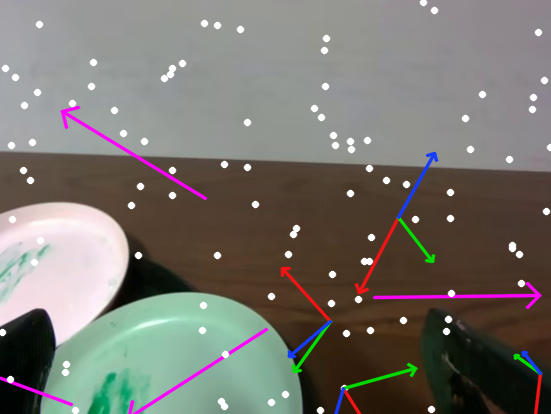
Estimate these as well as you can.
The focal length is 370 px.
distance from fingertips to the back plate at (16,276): 314 millimetres
